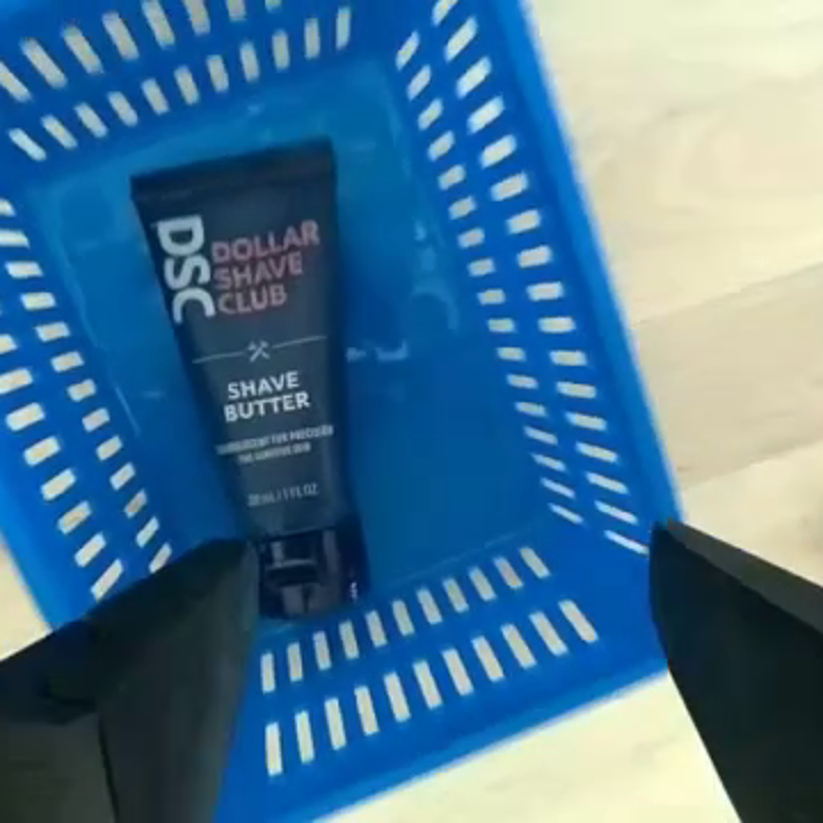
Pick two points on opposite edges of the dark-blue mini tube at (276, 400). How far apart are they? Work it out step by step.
Real size ≈ 10.7 cm
Endpoints: (229, 155), (317, 613)
Size in the image = √((317 − 229)² + (613 − 155)²) = 466 px
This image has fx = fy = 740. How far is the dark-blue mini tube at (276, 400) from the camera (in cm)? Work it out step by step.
Depth = focal length × real size ÷ size in the image = 740 × 10.7 ÷ 466 = 17.0 cm
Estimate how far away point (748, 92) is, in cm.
18.7
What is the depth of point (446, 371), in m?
0.188
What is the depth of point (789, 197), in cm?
19.3
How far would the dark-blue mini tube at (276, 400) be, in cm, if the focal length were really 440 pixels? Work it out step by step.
Depth = focal length × real size ÷ size in the image = 440 × 10.7 ÷ 466 = 10.1 cm
